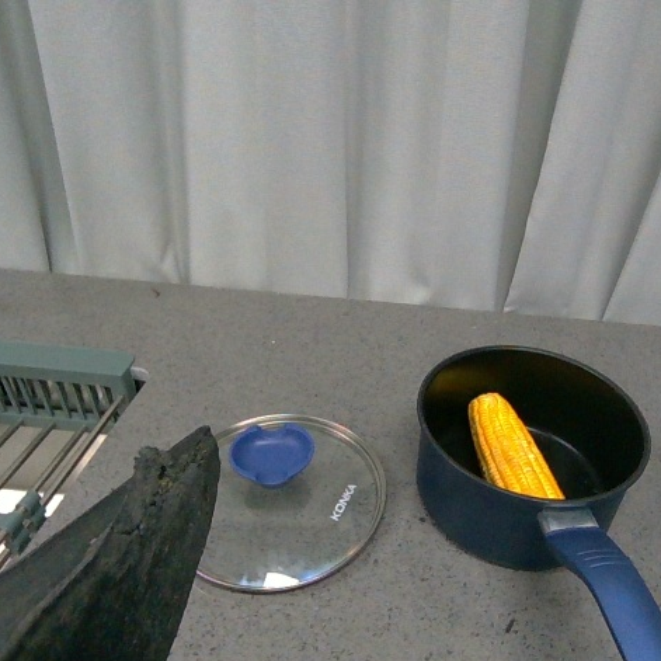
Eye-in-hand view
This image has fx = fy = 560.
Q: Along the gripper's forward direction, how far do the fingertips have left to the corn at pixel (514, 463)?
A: 22 centimetres.
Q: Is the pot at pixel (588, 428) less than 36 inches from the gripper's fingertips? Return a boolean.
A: True
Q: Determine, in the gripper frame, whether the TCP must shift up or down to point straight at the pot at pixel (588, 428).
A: Down.
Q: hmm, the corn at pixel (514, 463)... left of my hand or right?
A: Right.
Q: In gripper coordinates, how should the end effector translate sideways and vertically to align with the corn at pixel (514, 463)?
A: 7 centimetres right; 21 centimetres down.
